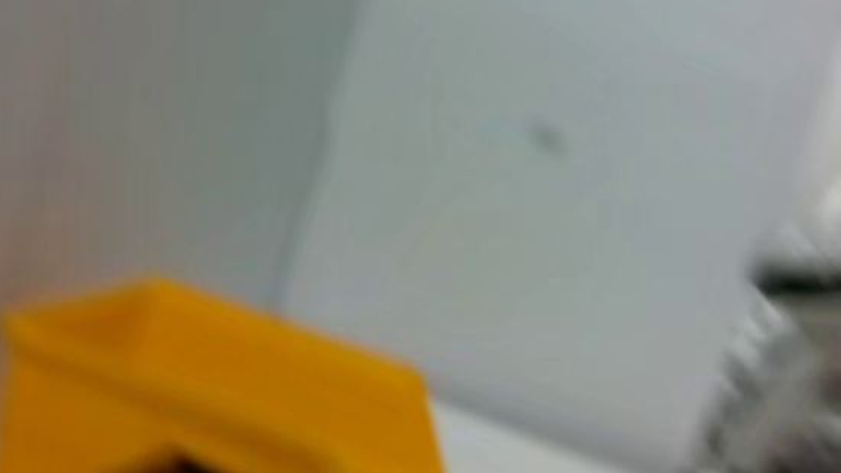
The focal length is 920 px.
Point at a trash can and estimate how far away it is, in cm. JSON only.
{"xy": [219, 402], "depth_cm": 41.5}
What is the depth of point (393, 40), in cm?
85.2
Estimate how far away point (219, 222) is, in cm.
73.9
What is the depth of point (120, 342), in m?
0.564
